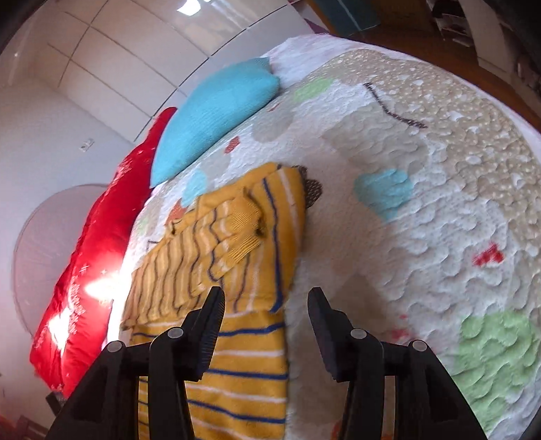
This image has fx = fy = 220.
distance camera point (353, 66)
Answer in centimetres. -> approximately 28 cm
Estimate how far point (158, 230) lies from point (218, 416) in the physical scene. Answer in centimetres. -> approximately 43 cm
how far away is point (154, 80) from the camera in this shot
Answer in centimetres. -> approximately 146 cm
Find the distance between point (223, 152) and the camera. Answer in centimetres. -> approximately 41 cm
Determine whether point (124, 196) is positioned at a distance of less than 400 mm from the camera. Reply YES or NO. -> NO
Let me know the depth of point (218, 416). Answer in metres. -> approximately 0.13 m
